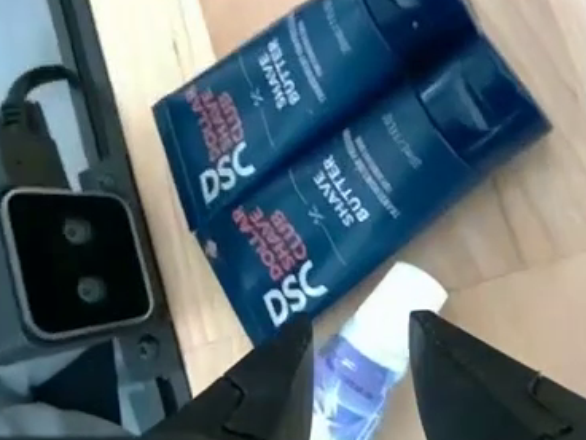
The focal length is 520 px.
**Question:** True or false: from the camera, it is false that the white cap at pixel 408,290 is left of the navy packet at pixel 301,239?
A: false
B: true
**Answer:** B: true

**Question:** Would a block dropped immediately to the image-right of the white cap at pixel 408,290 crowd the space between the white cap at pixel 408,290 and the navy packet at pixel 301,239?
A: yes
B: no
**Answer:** B: no

